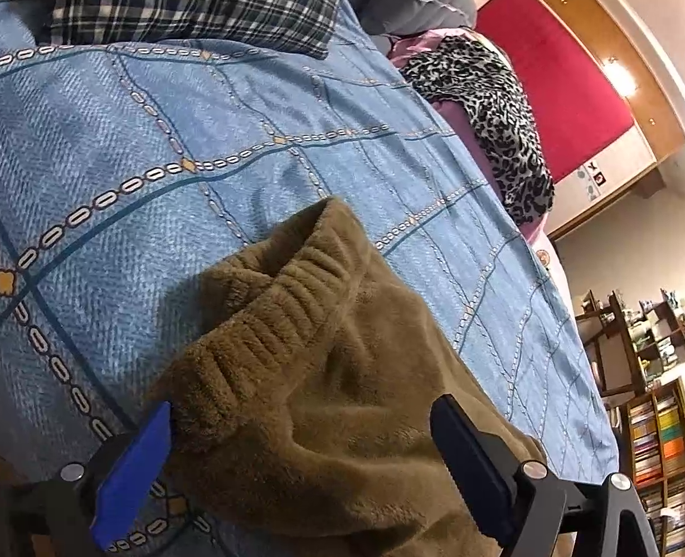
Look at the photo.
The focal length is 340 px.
Where in the image can you see a bed? (Use "unknown" if it's out of view.)
(96, 121)
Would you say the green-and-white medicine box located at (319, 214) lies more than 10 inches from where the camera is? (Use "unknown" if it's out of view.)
unknown
